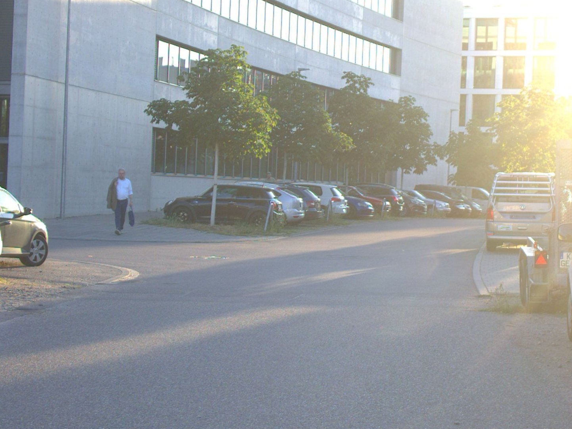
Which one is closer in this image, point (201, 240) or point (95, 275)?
point (95, 275)

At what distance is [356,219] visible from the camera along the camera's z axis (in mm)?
51376

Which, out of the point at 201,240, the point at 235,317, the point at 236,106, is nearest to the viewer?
the point at 235,317

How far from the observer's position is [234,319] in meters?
16.8

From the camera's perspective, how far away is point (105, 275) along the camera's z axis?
23913 millimetres

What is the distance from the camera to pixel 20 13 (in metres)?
43.1

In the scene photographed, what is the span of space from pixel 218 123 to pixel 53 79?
5.25 m

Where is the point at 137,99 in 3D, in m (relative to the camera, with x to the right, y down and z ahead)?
(-5.33, -4.08, 48.86)

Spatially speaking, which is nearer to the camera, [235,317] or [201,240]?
[235,317]

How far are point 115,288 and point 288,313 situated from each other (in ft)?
15.8

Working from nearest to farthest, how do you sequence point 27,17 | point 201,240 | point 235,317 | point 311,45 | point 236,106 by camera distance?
1. point 235,317
2. point 201,240
3. point 236,106
4. point 27,17
5. point 311,45

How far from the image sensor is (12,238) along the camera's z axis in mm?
19846

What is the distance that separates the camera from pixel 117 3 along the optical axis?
4668 centimetres

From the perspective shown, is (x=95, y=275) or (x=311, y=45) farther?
(x=311, y=45)

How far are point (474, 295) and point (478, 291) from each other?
1.04 meters

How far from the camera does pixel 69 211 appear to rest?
141ft

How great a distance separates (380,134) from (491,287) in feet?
126

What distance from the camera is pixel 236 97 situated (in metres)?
40.6

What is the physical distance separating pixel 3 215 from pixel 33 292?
120cm

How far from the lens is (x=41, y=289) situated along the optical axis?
20242 millimetres

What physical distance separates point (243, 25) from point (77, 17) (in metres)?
18.6

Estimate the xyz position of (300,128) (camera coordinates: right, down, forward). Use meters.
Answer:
(0.54, -3.19, 50.49)

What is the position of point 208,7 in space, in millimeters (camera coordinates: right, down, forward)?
(-3215, -8499, 56314)
